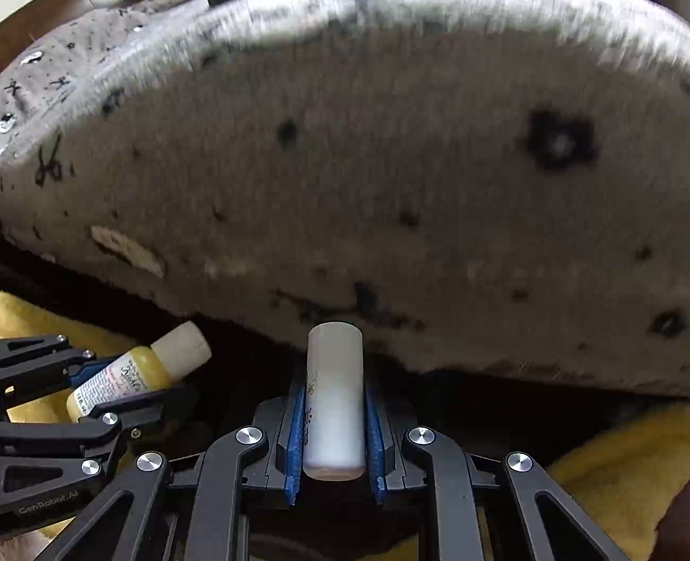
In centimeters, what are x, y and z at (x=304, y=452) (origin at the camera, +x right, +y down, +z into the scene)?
(-1.2, 5.1, 8.7)

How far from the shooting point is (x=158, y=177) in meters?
0.155

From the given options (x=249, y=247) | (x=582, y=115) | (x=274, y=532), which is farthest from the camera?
(x=274, y=532)

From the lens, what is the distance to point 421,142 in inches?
4.18

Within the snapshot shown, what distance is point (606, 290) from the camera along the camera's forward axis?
0.373ft

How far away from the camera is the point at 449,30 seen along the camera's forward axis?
87 millimetres

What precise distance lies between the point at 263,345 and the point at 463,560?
298 mm

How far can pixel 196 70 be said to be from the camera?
12.3 cm

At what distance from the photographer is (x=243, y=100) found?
0.392 feet

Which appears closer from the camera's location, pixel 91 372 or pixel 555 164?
pixel 555 164

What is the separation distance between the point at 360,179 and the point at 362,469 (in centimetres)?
10.2

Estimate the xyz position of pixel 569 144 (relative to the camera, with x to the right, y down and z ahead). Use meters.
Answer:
(0.077, -0.047, 0.086)

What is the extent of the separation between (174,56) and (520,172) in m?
0.183

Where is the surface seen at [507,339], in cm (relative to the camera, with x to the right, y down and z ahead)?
(9.4, 3.3, 17.0)

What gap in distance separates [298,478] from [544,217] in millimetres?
119

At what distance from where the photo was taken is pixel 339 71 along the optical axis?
103 mm

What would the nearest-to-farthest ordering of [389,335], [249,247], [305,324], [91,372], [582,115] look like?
1. [582,115]
2. [91,372]
3. [249,247]
4. [389,335]
5. [305,324]

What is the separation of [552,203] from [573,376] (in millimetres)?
147

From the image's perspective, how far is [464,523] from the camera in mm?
48

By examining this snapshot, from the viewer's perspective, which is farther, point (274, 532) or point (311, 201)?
point (274, 532)

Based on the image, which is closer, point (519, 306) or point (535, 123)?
point (535, 123)

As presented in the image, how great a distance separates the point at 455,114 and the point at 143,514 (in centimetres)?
14.0

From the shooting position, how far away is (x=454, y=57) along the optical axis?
0.089m
